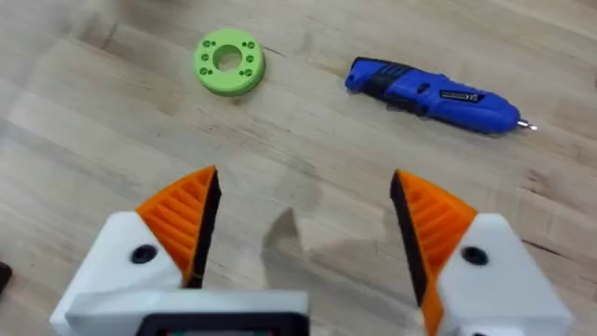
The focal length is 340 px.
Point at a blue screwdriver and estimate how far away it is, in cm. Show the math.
Location: (422, 92)
Edges: (349, 72), (529, 122)
Apparent size = √((529 - 349)² + (122 - 72)²) = 187 px
Real size ≈ 22.5 cm
Depth = focal length · real size / apparent size = 340 · 22.5 / 187 = 40.9 cm
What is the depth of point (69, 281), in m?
0.402
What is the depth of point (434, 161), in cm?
41.9
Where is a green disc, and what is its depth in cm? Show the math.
Location: (233, 82)
Edges: (194, 62), (264, 62)
Apparent size = 264 - 194 = 70 px
Real size ≈ 8.9 cm
Depth = focal length · real size / apparent size = 340 · 8.9 / 70 = 43.2 cm
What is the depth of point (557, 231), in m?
0.398
